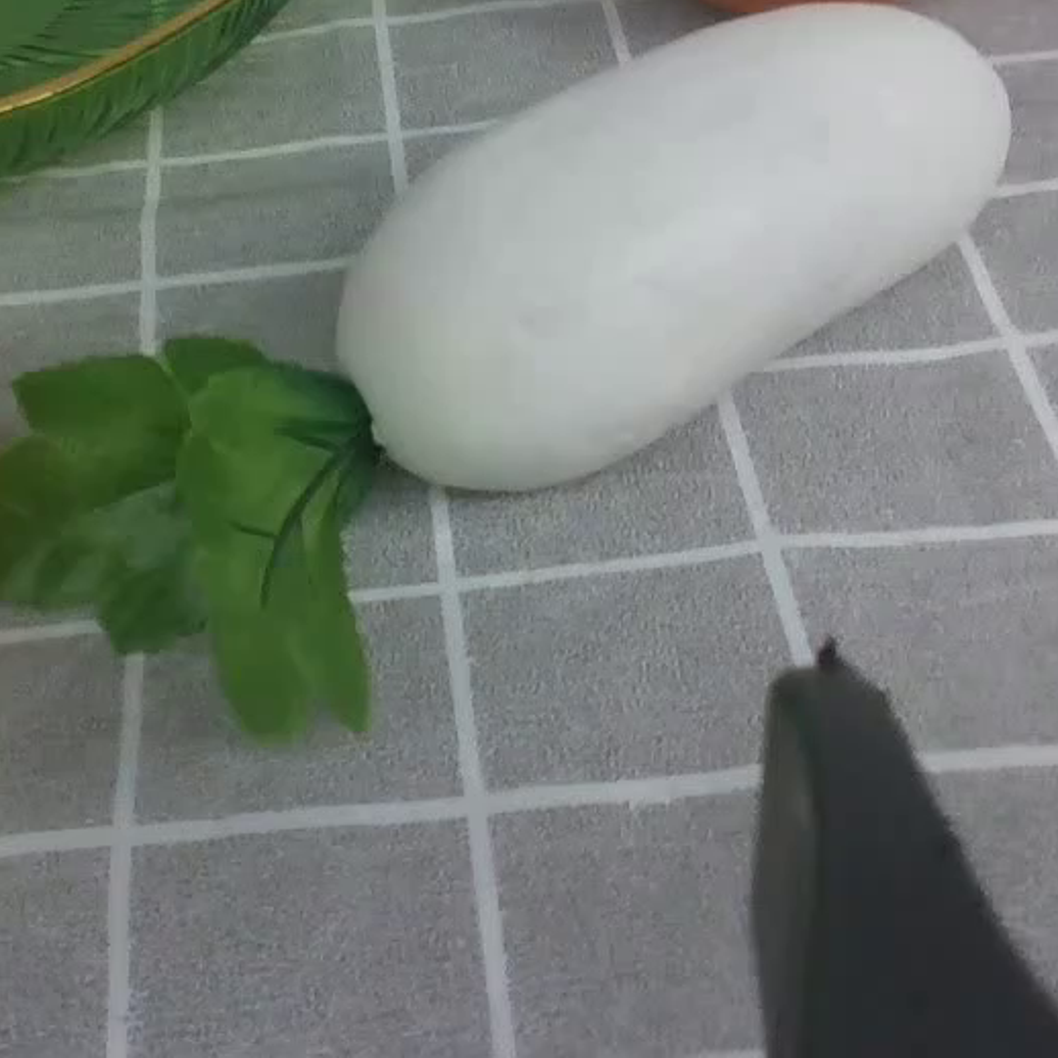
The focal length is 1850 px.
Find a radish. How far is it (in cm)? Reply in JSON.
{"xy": [650, 233], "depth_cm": 26.6}
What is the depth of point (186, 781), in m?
0.259
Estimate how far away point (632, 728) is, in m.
0.256
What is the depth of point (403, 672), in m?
0.267
